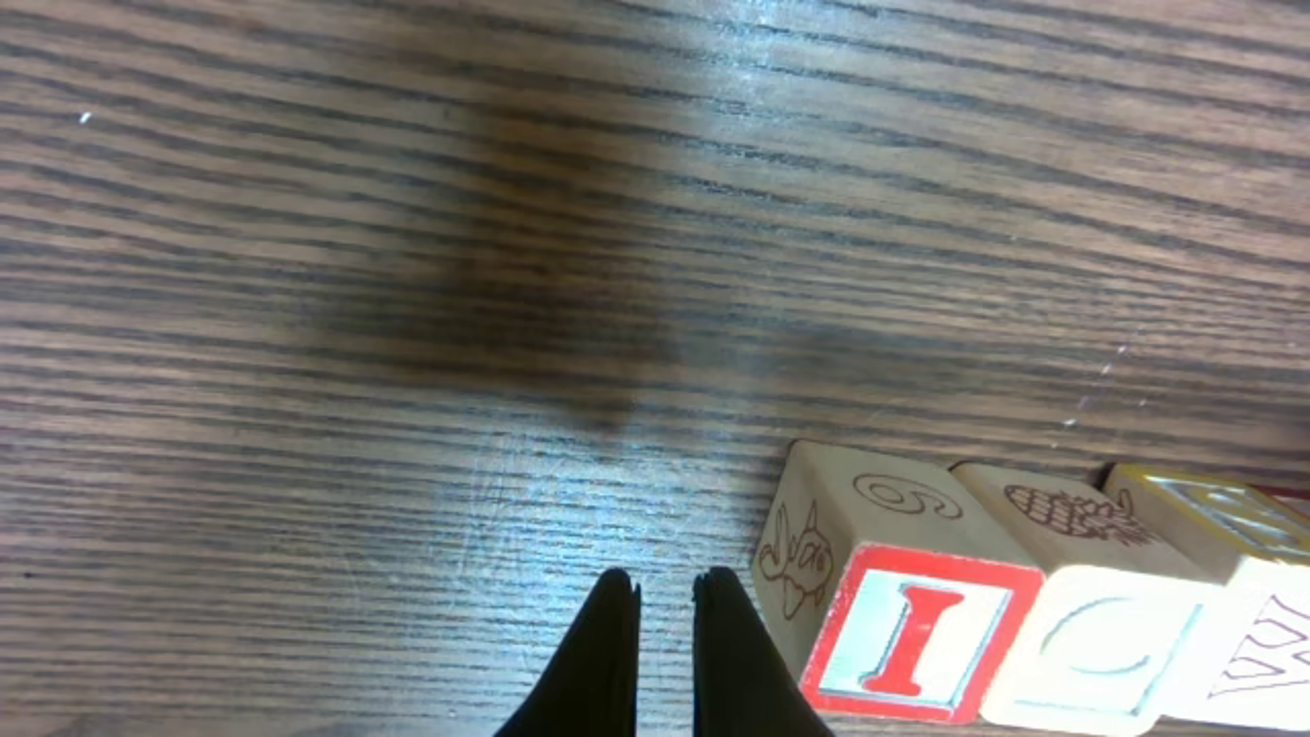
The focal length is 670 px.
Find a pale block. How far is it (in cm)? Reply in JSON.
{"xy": [1085, 682], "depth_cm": 10.0}
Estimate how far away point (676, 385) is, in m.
0.111
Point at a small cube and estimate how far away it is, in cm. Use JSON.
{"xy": [897, 582], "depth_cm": 9.1}
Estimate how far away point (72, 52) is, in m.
0.087
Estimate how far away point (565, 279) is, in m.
0.103
